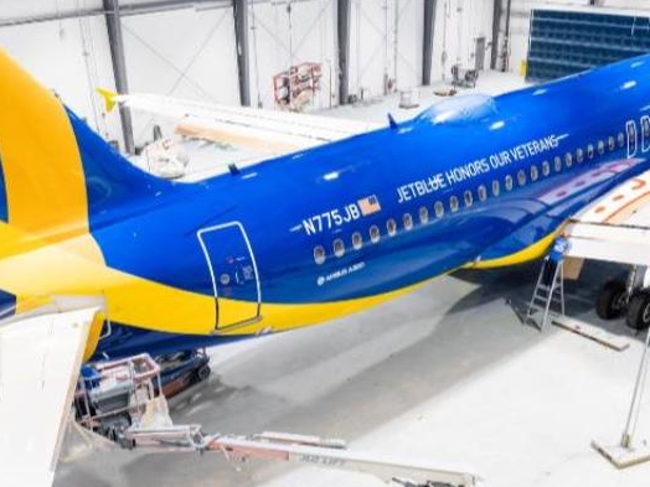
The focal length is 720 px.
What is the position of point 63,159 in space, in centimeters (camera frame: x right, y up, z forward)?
(-303, 98, 829)

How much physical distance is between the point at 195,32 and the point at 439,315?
1784 centimetres

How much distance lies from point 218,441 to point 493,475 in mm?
4226

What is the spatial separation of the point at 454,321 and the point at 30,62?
58.1 ft

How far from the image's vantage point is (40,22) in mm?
24050

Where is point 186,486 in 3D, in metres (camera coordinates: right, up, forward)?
(-1.95, -3.41, 10.02)

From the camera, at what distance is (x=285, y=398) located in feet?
39.5

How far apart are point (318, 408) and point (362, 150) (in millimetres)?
4253

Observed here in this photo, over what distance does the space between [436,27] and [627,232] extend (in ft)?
82.8

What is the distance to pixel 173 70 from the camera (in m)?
27.6

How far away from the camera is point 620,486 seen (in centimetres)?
988

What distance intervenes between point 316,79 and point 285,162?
20.5m

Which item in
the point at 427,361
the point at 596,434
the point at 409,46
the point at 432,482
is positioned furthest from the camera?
the point at 409,46

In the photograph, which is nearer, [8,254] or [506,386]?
[8,254]

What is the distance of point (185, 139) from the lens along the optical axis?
27101 mm

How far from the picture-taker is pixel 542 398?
1179cm

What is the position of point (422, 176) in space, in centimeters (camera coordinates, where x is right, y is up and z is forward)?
(157, 109, 1180)

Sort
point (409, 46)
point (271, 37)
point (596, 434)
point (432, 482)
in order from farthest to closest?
point (409, 46)
point (271, 37)
point (596, 434)
point (432, 482)

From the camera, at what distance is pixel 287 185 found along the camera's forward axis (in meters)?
10.6

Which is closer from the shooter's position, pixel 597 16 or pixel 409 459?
pixel 409 459

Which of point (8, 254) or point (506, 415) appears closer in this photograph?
point (8, 254)

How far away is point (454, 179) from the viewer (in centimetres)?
1218

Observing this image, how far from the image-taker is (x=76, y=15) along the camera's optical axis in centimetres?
2470
